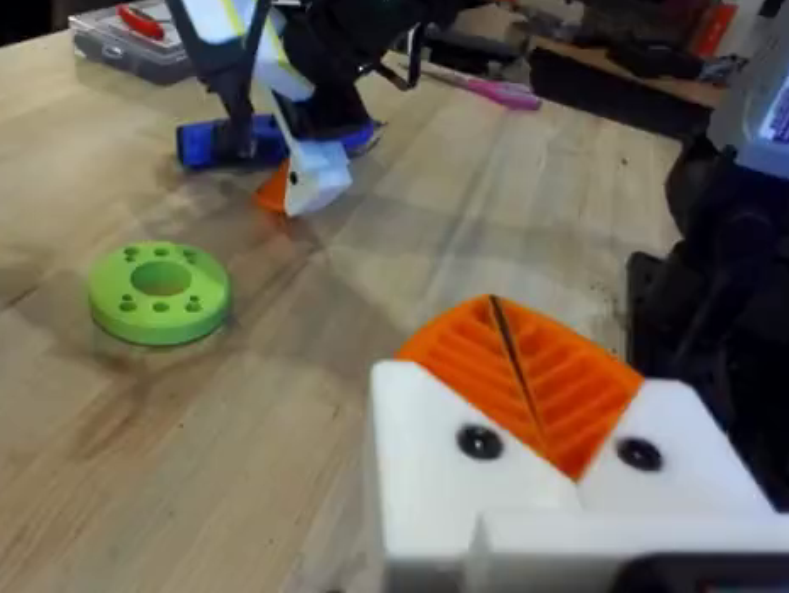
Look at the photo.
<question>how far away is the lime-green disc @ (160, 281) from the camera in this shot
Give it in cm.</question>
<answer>Roughly 41.2 centimetres.</answer>
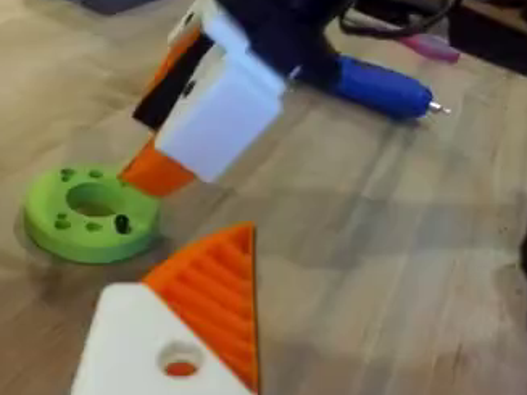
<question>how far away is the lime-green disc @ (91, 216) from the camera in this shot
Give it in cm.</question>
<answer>Roughly 38.2 centimetres.</answer>
